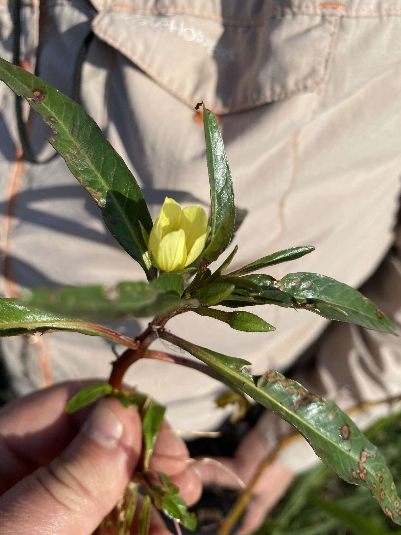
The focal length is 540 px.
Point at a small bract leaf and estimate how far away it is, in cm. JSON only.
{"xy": [218, 177], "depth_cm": 18.8}
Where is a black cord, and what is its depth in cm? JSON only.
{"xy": [80, 67], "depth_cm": 26.5}
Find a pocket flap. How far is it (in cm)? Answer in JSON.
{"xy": [223, 55], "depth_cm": 27.1}
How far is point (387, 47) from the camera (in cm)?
24.6
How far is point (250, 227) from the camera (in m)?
0.303
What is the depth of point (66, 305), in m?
0.124
